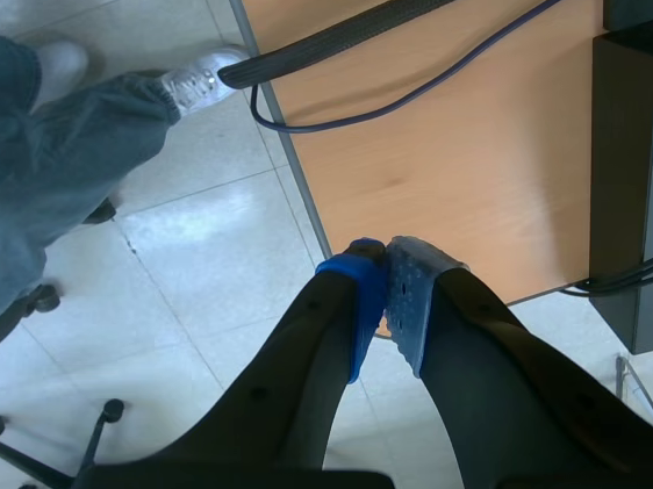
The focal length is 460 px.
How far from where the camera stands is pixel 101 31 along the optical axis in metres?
0.990

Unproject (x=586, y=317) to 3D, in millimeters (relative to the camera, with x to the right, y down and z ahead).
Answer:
(841, 238, 1443)

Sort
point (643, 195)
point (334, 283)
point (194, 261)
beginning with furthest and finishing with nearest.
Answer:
point (194, 261) → point (643, 195) → point (334, 283)

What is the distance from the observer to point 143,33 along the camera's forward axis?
992 millimetres

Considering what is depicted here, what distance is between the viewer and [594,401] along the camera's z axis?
0.065 m

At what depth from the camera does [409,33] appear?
1.022 feet

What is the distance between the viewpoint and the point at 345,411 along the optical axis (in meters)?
1.658

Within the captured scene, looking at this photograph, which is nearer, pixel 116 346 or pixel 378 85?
pixel 378 85

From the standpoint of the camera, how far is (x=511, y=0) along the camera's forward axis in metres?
0.301

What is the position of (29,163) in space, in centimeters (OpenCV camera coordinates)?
(-45.7, -12.6, 71.5)

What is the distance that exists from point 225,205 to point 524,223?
91.2 cm

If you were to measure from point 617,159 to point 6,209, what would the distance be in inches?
29.35

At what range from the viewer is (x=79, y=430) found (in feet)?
5.563

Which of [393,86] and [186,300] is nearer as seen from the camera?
[393,86]

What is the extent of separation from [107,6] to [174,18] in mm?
138

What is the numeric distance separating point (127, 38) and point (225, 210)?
1.471ft

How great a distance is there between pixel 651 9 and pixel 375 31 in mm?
192

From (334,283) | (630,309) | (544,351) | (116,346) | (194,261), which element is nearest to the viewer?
(544,351)

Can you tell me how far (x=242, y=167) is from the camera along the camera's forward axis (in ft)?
3.723

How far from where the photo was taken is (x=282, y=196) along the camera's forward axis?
117.9cm

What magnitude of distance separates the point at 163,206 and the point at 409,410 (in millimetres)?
1112

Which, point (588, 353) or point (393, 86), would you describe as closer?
point (393, 86)

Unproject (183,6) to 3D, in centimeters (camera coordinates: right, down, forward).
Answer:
(-30.3, -50.4, 96.5)
